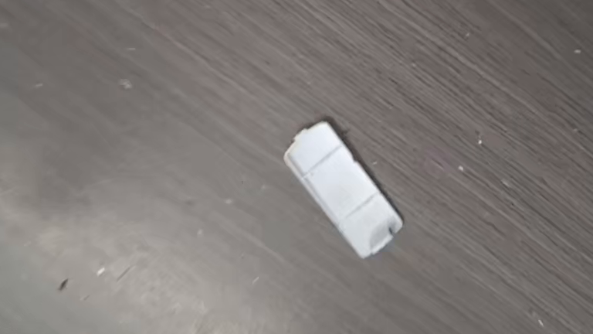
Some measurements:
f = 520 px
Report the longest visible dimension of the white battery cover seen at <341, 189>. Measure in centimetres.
6.4 cm

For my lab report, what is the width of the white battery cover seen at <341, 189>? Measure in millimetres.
28 mm

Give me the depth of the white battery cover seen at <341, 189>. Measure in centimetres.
24.0 cm

